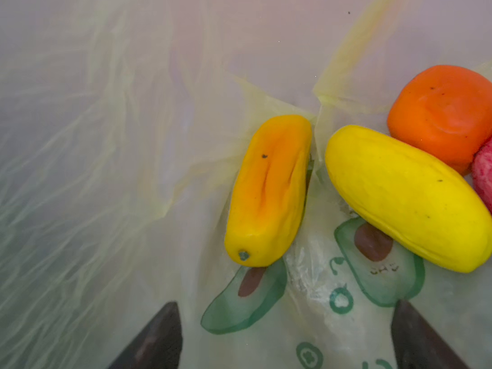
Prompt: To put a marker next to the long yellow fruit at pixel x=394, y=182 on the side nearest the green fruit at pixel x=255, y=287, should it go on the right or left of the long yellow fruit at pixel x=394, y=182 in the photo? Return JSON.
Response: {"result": "left"}

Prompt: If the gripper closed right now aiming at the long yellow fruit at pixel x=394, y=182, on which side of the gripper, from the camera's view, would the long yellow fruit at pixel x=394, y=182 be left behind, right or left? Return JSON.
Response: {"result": "right"}

